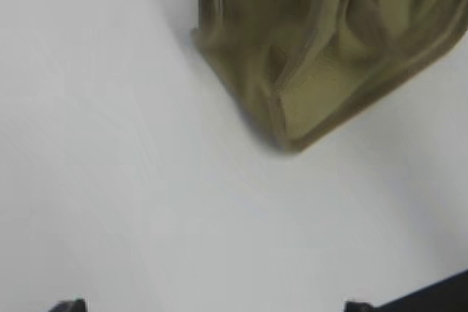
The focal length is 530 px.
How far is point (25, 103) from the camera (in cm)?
46.7
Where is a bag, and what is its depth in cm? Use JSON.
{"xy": [341, 45], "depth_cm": 43.9}
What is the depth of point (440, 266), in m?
0.412
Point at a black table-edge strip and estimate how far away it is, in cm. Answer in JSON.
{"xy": [443, 294], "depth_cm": 43.0}
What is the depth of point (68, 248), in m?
0.411
